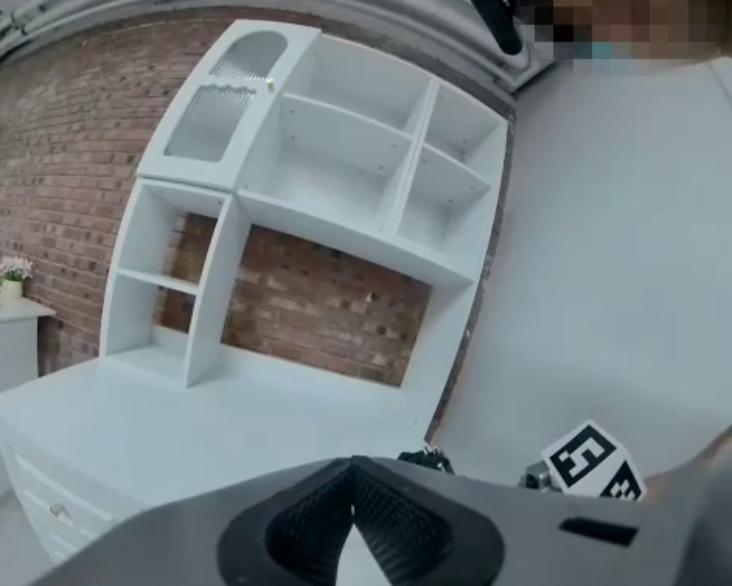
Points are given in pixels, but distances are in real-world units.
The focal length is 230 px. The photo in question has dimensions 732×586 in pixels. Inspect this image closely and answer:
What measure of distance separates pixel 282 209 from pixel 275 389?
1.763ft

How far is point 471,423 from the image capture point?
861 millimetres

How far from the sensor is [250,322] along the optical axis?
81.3 centimetres

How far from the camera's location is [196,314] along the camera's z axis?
0.490 metres

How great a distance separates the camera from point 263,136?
1.879 ft

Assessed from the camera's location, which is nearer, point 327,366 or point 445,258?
point 445,258

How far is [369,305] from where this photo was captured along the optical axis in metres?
0.937

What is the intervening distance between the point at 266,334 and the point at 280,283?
0.202 metres

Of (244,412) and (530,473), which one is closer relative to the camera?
(530,473)

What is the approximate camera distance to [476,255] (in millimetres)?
705

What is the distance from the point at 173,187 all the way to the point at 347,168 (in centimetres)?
57.8

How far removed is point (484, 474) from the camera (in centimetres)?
68.9

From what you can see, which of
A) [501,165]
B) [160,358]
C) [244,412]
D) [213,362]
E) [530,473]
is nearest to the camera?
[530,473]

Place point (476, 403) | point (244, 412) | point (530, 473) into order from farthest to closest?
1. point (476, 403)
2. point (244, 412)
3. point (530, 473)

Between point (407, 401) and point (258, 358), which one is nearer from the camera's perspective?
point (258, 358)

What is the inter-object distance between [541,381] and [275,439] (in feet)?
2.776

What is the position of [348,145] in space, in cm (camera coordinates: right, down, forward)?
(-4.9, -49.5, 74.5)

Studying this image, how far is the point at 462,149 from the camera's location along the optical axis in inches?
37.80

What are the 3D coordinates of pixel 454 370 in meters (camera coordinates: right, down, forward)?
(0.427, 0.357, 1.043)

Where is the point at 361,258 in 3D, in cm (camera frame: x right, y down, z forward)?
(-1.7, -13.5, 93.3)

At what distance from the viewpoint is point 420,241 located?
910mm

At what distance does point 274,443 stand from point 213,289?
42.8 centimetres

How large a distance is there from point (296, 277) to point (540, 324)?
0.920m
